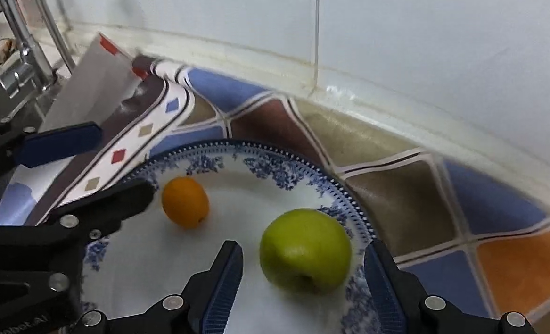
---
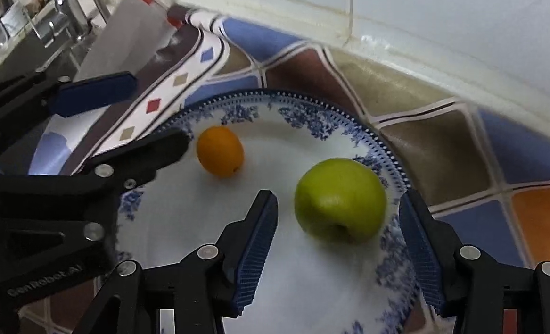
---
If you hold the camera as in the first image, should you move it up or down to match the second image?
Down
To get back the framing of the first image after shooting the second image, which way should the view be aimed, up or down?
Up
